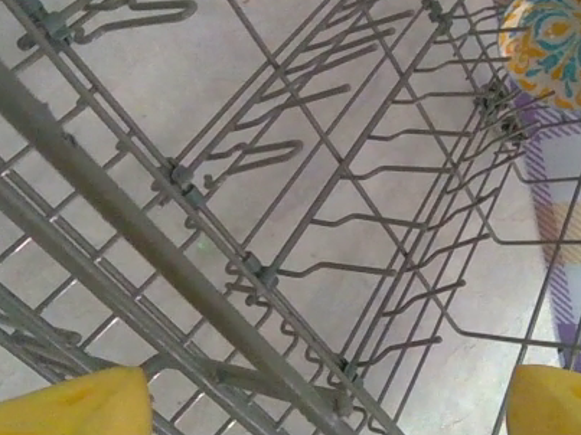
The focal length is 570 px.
The spot at (361, 284) and the spot at (118, 49): which one is nearer to the camera? Return JSON.
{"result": "spot at (118, 49)"}
What depth does the camera see the spot at (446, 363) at? In inches, please. Return JSON.
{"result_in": 21.2}
What's the depth to the spot at (485, 329)? In inches, please. Return JSON.
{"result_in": 23.2}
Ranking the spot at (327, 330) and the spot at (126, 373) by distance from the camera, which comes out farther? Return JSON.
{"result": "spot at (327, 330)"}
